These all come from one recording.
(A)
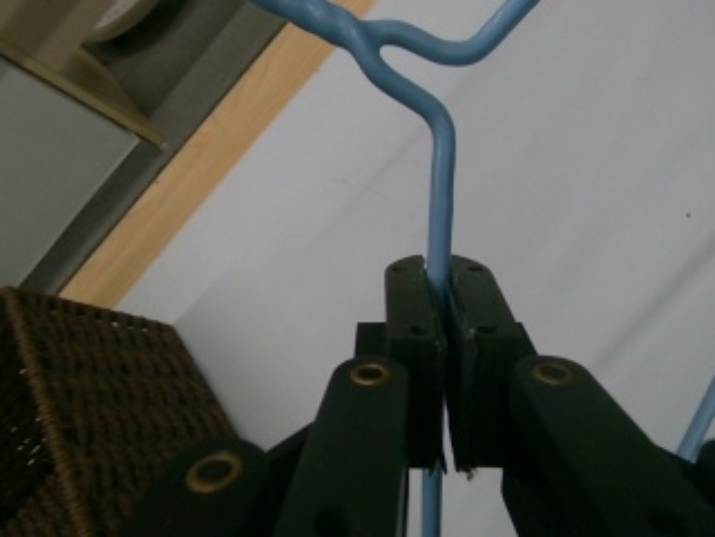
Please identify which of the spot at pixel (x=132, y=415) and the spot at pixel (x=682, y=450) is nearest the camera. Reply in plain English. The spot at pixel (x=682, y=450) sits closer.
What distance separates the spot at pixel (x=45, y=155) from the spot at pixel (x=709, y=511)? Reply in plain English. The distance is about 58.0 inches.
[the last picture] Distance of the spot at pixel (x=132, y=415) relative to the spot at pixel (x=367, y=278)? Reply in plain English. They're about 6.1 inches apart.
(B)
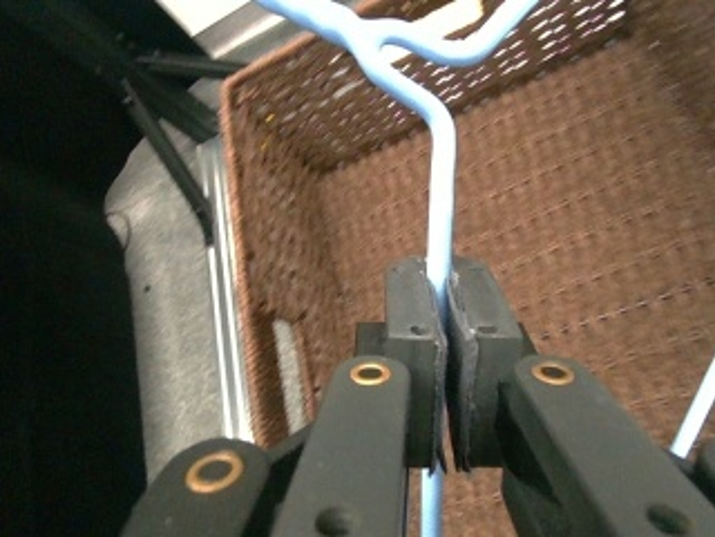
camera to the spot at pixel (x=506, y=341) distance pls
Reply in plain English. The spot at pixel (x=506, y=341) sits about 2.9 inches away.
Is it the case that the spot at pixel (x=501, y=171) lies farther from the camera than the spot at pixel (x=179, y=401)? No
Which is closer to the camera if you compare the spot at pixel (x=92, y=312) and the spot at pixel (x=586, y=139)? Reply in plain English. The spot at pixel (x=586, y=139) is closest.
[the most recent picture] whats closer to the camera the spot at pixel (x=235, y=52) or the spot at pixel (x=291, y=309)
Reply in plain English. Looks like the spot at pixel (x=291, y=309).
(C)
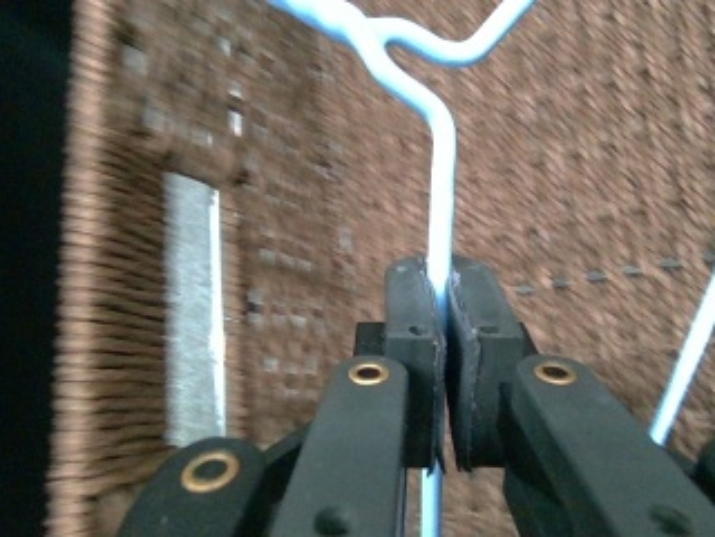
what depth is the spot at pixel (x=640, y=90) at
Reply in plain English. Its depth is about 6.8 inches.
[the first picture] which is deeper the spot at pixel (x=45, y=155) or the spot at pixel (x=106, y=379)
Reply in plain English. It's the spot at pixel (x=45, y=155).
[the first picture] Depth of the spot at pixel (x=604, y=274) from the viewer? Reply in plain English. About 9.7 inches.
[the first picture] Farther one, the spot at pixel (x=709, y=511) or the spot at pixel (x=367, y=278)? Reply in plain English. The spot at pixel (x=367, y=278) sits farther back.
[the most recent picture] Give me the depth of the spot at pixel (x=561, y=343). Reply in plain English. Looks like 6.9 inches.
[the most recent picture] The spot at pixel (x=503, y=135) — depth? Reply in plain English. The depth is 7.7 inches.
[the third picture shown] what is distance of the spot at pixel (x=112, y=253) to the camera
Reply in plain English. Estimated at 5.3 inches.
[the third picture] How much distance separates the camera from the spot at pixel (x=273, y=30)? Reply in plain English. 8.6 inches, roughly.
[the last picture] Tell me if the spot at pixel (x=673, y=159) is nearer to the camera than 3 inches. No
